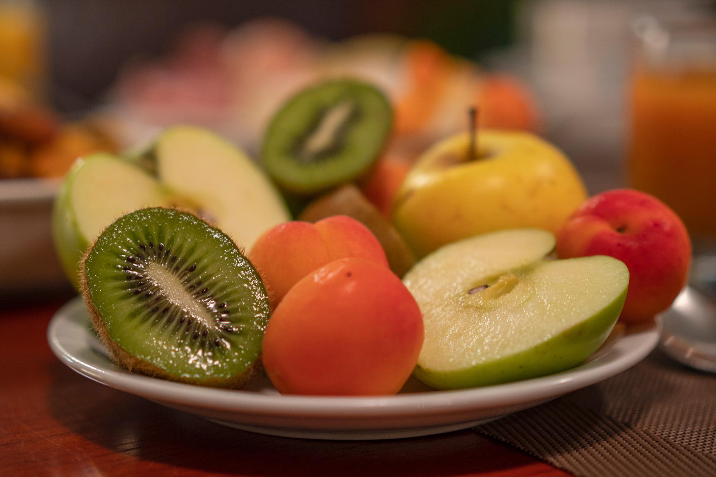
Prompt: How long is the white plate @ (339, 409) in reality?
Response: 0.169 m

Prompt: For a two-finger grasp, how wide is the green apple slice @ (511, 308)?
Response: 0.064 m

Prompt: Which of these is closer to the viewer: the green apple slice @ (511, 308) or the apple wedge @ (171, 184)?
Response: the green apple slice

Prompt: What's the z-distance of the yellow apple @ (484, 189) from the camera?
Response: 0.401 m

